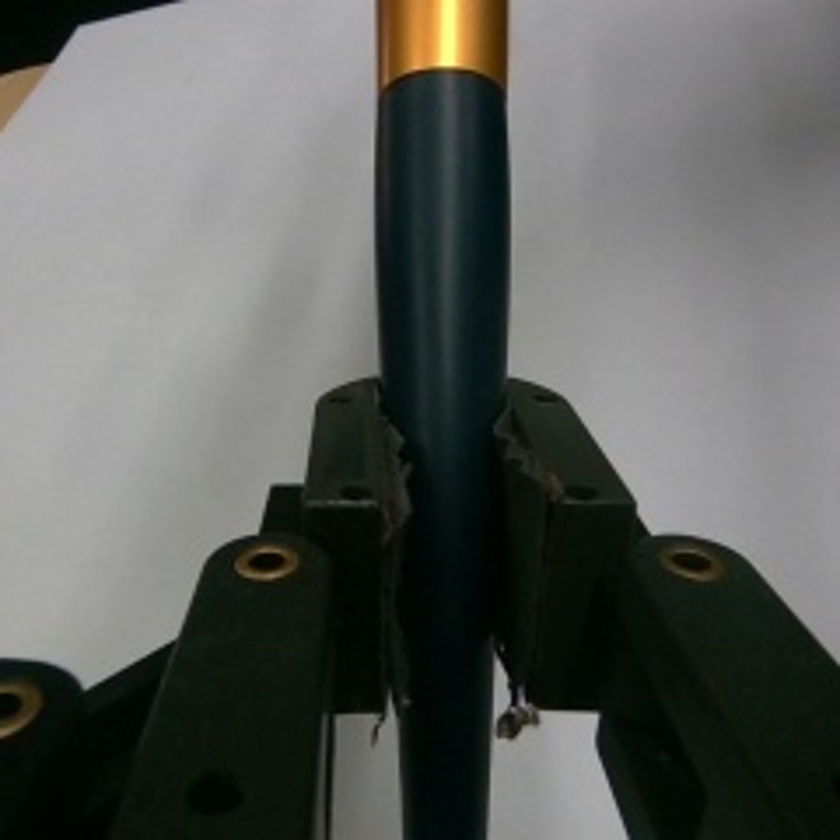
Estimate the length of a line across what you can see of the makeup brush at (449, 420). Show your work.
Physical size: about 1.3 cm
Opposite edges: (390, 420), (495, 420)
Apparent size = 495 - 390 = 105 px
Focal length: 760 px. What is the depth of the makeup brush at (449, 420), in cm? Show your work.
Depth = focal length * physical size / apparent size = 760 * 1.3 / 105 = 9.4 cm
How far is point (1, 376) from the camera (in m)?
0.322
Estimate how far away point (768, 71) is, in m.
0.313
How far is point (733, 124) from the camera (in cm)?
29.8
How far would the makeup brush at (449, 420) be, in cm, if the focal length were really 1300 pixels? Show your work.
Depth = focal length * physical size / apparent size = 1300 * 1.3 / 105 = 16.1 cm
